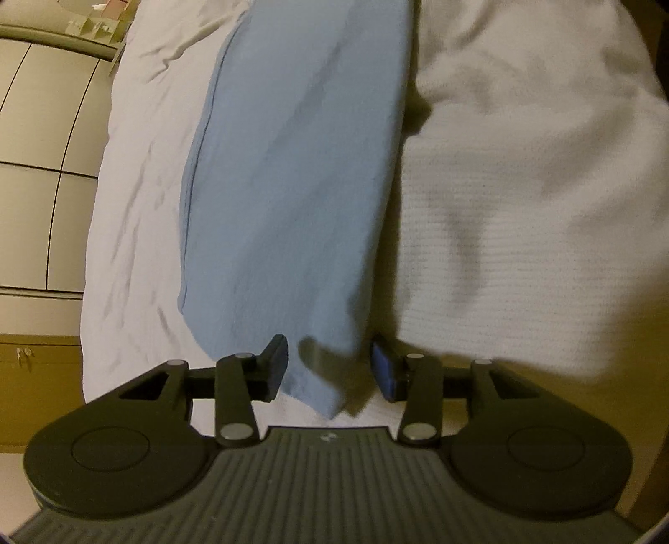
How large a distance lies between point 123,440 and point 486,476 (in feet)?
0.252

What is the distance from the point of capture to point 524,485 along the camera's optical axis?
4.0cm

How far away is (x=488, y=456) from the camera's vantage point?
5.0 cm

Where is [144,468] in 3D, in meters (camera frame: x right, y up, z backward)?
(-0.038, -0.039, -0.045)

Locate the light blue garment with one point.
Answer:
[289, 188]

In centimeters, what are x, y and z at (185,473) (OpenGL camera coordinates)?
(-2.9, -3.9, -4.6)

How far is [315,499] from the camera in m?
0.045

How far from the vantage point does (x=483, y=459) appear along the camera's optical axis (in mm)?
49

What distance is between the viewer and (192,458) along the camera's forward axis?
5.1cm

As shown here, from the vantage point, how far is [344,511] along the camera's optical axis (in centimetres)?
4.2

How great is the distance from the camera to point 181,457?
0.050 m

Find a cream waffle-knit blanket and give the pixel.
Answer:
(523, 218)

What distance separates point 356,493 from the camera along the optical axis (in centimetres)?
4.6
